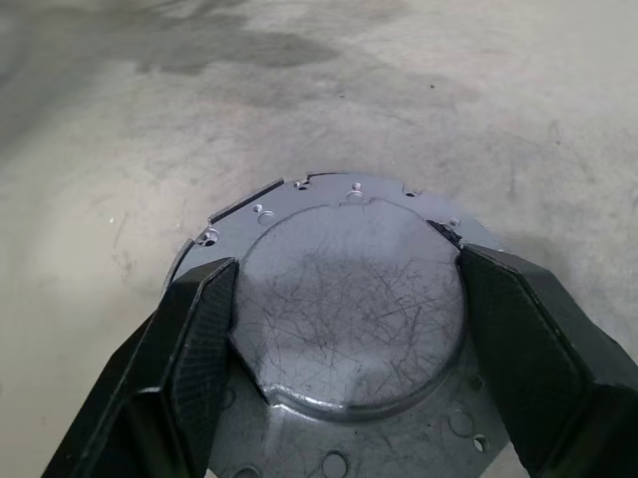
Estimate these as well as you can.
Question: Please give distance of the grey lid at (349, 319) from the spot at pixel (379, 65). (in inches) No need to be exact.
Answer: 6 inches

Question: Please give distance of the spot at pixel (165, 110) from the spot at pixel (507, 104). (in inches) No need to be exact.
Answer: 6 inches

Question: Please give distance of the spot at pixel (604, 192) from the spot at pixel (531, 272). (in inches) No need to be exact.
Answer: 4 inches

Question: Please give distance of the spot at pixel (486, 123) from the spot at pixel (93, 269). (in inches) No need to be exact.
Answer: 7 inches

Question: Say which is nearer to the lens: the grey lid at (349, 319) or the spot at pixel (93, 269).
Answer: the grey lid at (349, 319)

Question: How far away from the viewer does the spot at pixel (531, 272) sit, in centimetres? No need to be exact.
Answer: 8 centimetres

